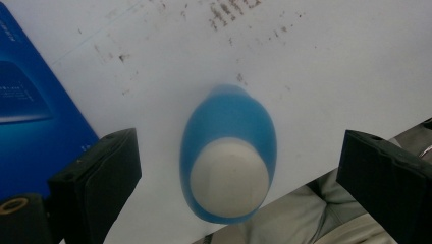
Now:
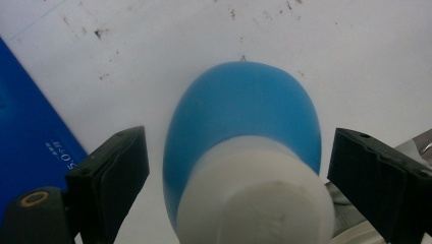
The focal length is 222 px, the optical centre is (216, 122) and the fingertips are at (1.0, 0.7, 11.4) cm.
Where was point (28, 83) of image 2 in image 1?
[65, 99]
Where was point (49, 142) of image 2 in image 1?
[83, 146]
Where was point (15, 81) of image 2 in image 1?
[57, 98]
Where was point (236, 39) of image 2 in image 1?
[233, 61]
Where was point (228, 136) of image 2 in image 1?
[220, 137]
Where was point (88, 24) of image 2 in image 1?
[114, 51]
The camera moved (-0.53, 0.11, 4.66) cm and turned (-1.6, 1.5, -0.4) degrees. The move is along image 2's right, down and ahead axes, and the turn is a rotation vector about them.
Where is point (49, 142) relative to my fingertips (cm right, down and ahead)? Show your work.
Match in image 1: (83, 146)
Lens distortion: small
Without the rotation = (83, 146) rotated by (1.6, -1.5, 0.4) degrees = (75, 139)
Disparity in x = 75 - 49 = 26 px
Pixels from centre = 75 - 216 = -141 px
Depth = (focal length * move right - pixels from centre * move ahead) / disparity = (222 * (-0.53) - (-141) * 4.66) / 26 = (-117.66 - (-657.06)) / 26 = 539.4 / 26 = 20.7 cm
Right of the camera = (x - centre x) * depth / focal length = (49 - 216) * 20.7 / 222 = -15.6 cm
Down from the camera = (y - centre y) * depth / focal length = (142 - 122) * 20.7 / 222 = 1.9 cm
Offset = (right, down, depth) - fingertips = (-15.6, 1.9, 20.7) - (1.0, 0.7, 11.4) = (-16.6, 1.2, 9.3) cm
Is that point where the fingertips would close? no
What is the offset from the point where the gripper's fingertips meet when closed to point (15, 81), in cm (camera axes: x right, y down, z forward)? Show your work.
Match in image 1: (57, 98)
Lens distortion: small
Without the rotation = (57, 98) rotated by (1.6, -1.5, 0.4) degrees = (48, 90)
Disparity in x = 48 - 15 = 33 px
Pixels from centre = 48 - 216 = -168 px
Depth = (focal length * move right - pixels from centre * move ahead) / disparity = (222 * (-0.53) - (-168) * 4.66) / 33 = (-117.66 - (-782.88)) / 33 = 665.22 / 33 = 20.2 cm
Right of the camera = (x - centre x) * depth / focal length = (15 - 216) * 20.2 / 222 = -18.3 cm
Down from the camera = (y - centre y) * depth / focal length = (81 - 122) * 20.2 / 222 = -3.7 cm
Offset = (right, down, depth) - fingertips = (-18.3, -3.7, 20.2) - (1.0, 0.7, 11.4) = (-19.3, -4.4, 8.8) cm
Is that point where the fingertips would close? no
